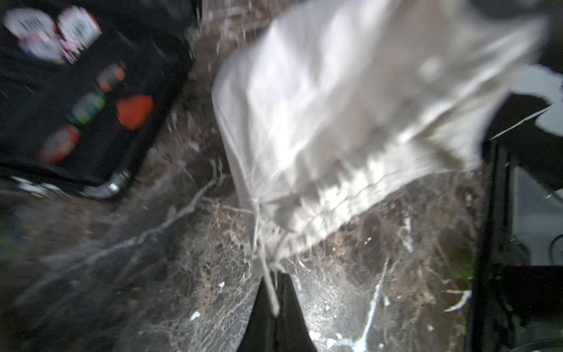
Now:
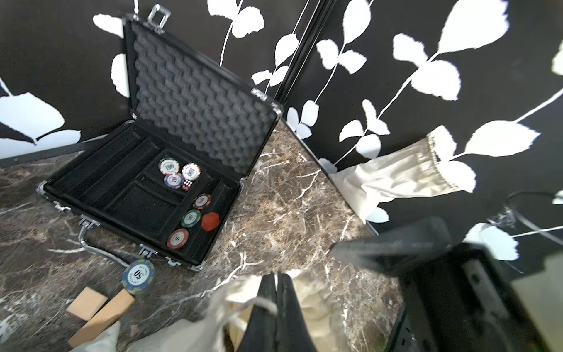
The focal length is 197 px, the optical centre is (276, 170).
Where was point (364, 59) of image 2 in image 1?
out of view
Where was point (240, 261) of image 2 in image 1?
[212, 172]
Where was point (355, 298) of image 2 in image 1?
[417, 201]
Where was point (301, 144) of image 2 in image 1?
out of view
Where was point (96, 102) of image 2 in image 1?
out of view
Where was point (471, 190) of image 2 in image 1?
out of view
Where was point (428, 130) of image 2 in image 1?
out of view
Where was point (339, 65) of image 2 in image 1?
out of view
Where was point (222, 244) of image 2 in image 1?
[172, 150]
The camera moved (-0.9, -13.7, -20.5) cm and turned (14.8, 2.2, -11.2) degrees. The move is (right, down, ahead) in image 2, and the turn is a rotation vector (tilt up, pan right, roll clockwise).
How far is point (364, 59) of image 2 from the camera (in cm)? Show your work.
Match in image 1: out of view, so can't triangulate
Depth ≈ 56.8 cm
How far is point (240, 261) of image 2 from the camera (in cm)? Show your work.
Match in image 1: (212, 172)
Lens distortion: small, but non-square pixels can throw off triangulation
Depth ≈ 42.2 cm
